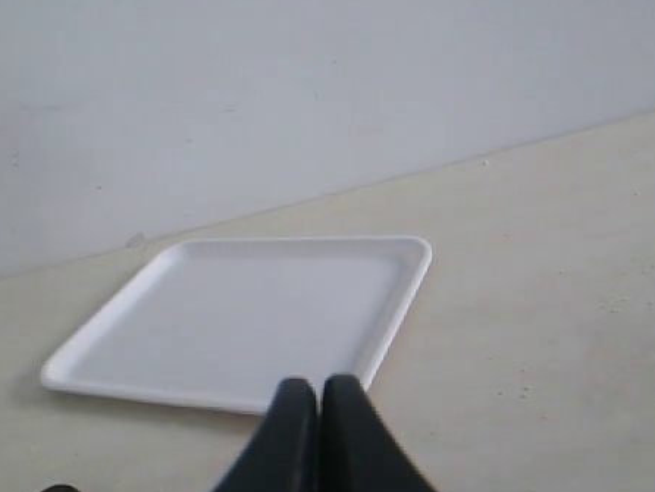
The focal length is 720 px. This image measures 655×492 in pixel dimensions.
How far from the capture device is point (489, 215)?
58.9 centimetres

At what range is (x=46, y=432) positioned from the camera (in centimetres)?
48.5

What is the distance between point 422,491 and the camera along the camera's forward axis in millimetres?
83

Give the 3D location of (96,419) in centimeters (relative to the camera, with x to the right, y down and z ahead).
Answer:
(-15.4, 11.5, 48.4)

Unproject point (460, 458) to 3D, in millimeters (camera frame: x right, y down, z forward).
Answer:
(68, 110, 377)

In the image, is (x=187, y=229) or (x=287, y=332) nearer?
(x=287, y=332)

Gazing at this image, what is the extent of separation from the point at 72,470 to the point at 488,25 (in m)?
0.47

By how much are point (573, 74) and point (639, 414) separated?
0.37 metres

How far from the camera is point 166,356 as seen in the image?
0.52 meters

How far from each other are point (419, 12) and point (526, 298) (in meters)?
0.28

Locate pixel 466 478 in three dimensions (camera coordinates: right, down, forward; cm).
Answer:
(6.9, 11.6, 36.5)

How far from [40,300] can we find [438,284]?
37.0 cm

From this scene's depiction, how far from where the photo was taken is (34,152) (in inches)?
26.24

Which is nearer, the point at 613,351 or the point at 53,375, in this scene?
the point at 613,351

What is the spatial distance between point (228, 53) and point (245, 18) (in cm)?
3.4

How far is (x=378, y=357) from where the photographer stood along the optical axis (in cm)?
44.9

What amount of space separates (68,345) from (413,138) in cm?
35.0

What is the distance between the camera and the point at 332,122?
0.66m

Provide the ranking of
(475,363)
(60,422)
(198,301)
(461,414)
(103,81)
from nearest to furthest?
(461,414) → (475,363) → (60,422) → (198,301) → (103,81)

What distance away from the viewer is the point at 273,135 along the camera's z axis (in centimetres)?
66.6

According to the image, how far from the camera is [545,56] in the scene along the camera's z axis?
0.64 m

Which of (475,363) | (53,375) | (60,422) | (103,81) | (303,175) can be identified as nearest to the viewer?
(475,363)
